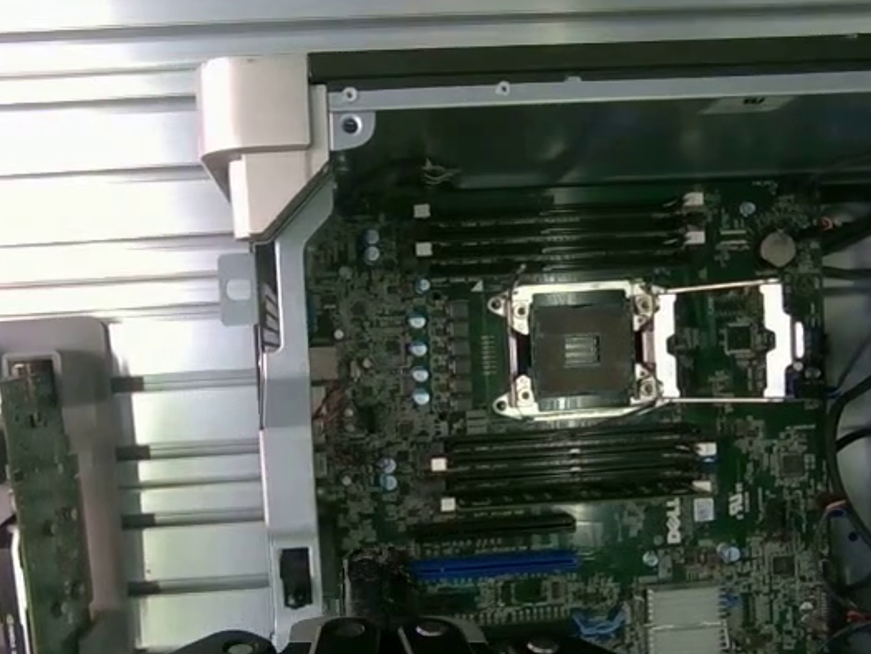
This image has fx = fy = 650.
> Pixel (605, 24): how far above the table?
Its height is 0.0cm.
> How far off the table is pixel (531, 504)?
Its height is 1.7cm.
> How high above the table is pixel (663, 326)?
It's 2.3cm up.
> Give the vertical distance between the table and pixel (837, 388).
It's 2.4cm up.
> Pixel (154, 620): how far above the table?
It's 0.0cm up.
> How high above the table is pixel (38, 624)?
It's 7.7cm up.
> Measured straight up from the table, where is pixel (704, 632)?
It's 1.6cm up.
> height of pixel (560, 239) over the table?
Its height is 1.6cm.
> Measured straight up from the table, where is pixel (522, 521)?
It's 1.7cm up.
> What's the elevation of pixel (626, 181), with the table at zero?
It's 1.8cm up.
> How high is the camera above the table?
It's 37.5cm up.
